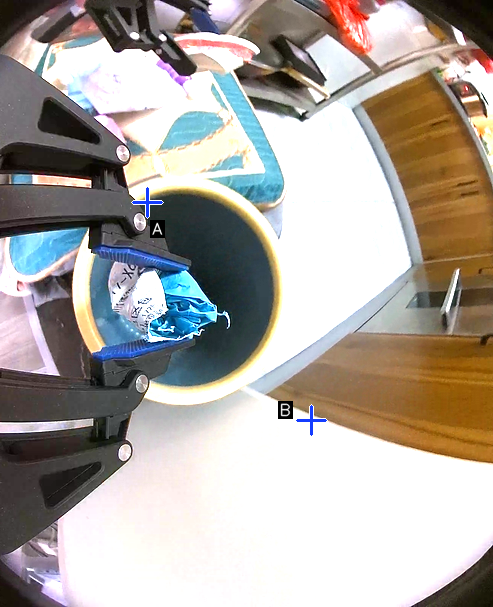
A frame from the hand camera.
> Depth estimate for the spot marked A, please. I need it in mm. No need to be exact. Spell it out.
Two hundred twenty-nine millimetres.
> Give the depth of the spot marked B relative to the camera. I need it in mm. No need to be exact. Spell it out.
Two hundred eight millimetres.
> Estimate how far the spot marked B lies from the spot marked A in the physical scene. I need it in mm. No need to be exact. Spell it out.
Two hundred ninety-one millimetres.
